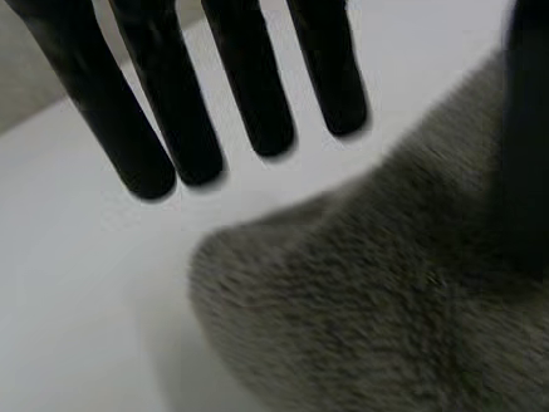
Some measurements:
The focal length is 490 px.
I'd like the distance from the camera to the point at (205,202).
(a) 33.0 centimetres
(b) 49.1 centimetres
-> a
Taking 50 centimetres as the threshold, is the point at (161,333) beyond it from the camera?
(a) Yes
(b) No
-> b
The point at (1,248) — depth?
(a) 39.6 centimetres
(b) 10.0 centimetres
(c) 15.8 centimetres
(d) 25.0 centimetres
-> a
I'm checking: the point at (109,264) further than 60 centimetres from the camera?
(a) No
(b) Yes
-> a
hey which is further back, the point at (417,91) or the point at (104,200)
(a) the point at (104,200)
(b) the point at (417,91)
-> a
